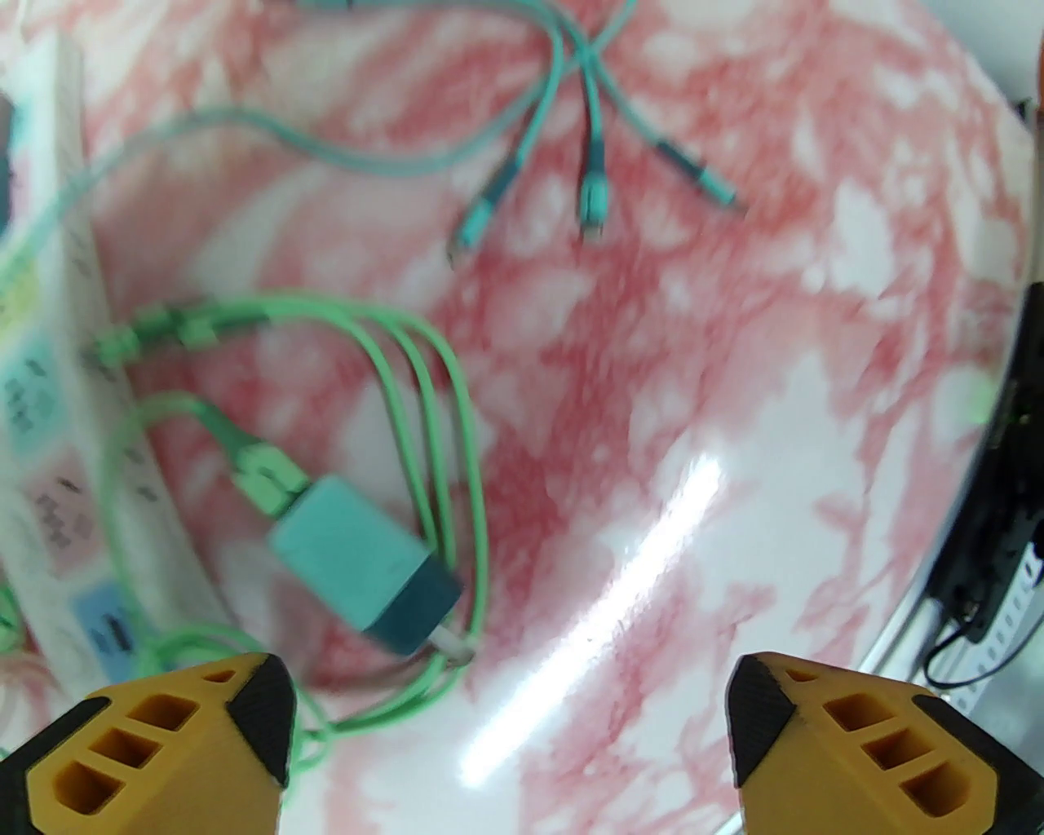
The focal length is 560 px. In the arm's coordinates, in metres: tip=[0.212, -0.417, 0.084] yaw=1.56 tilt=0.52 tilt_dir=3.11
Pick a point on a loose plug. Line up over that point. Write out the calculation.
Loose plug: pixel (368, 563)
Where the gripper would land: (473, 579)
Gap right in the picture ≈ -0.027 m
Gap up in the picture ≈ 0.011 m
Picture right, in the arm's axes = (cos(yaw), sin(yaw)) = (cos(1.56), sin(1.56)) = (0.011, 1.000)
Picture up, in the arm's axes = (-sin(yaw), cos(yaw)) = (-1.000, 0.011)
Move = gap right · picture right + gap up · picture up = -0.027 · (0.011, 1.000) + 0.011 · (-1.000, 0.011) = (-0.011, -0.027) m
Target = tip + move = (0.212, -0.417) + (-0.011, -0.027) = (0.201, -0.444) m
Length of the move = √((-0.011)² + (-0.027)²) = 0.029 m
Lined up before moving (within 0.02 m)? 0.029 ≥ 0.02, so no
